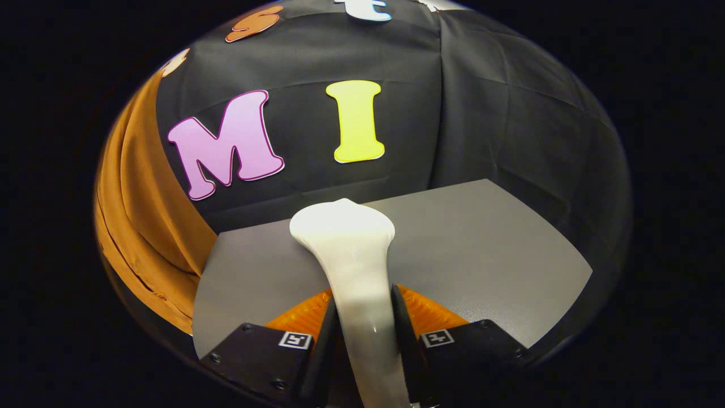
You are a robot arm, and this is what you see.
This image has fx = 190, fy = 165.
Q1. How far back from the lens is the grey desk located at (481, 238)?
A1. ~204 mm

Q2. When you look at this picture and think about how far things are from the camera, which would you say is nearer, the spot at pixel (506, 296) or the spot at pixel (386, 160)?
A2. the spot at pixel (506, 296)

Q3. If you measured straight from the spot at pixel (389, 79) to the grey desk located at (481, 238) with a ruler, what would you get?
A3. ~602 mm

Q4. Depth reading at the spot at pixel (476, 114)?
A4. ~505 mm

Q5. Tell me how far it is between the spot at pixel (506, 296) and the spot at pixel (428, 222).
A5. ~150 mm

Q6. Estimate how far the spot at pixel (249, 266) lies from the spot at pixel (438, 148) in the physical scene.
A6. ~768 mm

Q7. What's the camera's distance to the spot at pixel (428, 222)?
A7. ~236 mm

